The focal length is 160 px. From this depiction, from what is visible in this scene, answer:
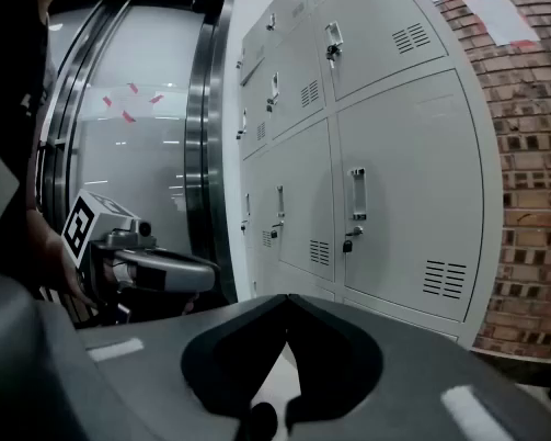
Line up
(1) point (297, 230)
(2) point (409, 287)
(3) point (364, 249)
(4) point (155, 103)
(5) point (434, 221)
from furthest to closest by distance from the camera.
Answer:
(4) point (155, 103) → (1) point (297, 230) → (3) point (364, 249) → (2) point (409, 287) → (5) point (434, 221)

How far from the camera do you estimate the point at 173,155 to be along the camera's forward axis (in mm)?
864

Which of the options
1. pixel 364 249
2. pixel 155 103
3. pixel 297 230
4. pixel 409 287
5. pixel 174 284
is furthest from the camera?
pixel 155 103

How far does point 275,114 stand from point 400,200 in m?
0.513

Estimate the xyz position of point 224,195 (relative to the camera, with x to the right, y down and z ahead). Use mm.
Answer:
(-264, -126, 832)

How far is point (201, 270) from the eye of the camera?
14.1 cm

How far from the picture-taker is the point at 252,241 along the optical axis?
79.8 centimetres

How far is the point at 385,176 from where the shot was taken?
0.861ft

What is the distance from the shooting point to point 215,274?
14.7 cm

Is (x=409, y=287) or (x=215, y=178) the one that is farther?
(x=215, y=178)

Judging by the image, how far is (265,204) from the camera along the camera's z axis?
652mm

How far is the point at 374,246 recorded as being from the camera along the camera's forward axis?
29.5cm

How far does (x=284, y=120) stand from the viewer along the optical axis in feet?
1.656

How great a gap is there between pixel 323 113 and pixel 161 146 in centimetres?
93.1

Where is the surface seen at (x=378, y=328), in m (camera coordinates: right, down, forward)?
(0.045, 0.048, 0.057)

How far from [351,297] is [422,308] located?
16.2cm

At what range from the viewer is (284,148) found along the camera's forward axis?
51.8 centimetres

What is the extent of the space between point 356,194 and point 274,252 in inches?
15.72

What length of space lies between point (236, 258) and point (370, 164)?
2.525ft

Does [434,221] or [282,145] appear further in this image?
[282,145]

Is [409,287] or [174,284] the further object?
[409,287]

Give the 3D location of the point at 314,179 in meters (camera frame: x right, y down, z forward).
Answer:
(0.102, -0.108, 0.417)

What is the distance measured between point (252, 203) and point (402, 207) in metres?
0.615
